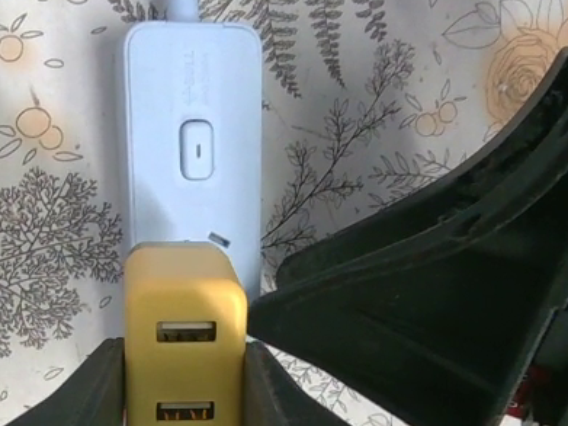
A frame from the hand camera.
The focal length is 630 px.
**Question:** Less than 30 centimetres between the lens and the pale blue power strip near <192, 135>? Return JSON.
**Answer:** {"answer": true}

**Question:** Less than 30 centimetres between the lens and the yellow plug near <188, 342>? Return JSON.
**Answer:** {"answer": true}

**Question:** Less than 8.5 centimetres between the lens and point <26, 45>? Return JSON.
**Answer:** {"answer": false}

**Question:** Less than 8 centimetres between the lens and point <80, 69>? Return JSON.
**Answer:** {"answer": false}

